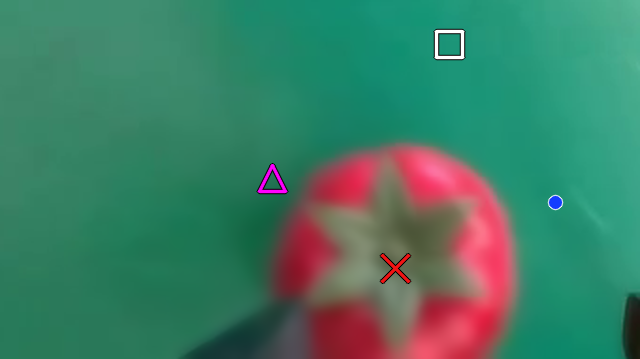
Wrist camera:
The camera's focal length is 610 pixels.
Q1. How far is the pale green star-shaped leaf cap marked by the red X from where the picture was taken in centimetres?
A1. roughly 13.6 centimeters

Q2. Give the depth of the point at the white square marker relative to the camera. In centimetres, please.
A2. roughly 21.9 centimeters

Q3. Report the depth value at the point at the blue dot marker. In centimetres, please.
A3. roughly 22.5 centimeters

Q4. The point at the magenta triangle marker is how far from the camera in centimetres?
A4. roughly 20.8 centimeters

